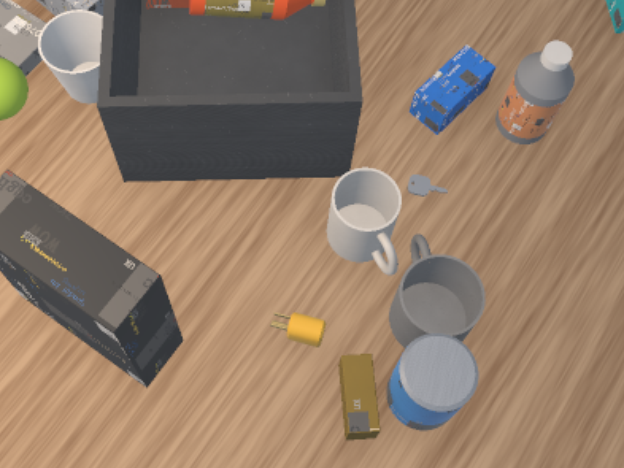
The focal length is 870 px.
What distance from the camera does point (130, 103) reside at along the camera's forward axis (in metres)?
0.84

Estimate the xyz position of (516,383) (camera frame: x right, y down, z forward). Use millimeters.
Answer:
(215, 157, 927)

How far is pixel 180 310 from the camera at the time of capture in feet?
3.09

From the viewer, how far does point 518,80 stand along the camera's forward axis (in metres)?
0.95

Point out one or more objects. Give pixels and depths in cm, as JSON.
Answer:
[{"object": "mug", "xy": [435, 297], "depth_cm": 95.5}, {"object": "cup", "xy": [73, 51], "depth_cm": 102.7}, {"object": "box", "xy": [7, 34], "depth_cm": 103.2}]

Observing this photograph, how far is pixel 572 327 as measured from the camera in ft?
3.13

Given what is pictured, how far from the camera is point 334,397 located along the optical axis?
0.91 metres

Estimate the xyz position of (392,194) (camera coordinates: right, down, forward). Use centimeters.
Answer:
(8.5, -4.2, 92.3)

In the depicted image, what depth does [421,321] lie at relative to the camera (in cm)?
94.4

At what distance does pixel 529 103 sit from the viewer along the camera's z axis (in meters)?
0.96

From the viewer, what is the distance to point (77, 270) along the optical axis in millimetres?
733
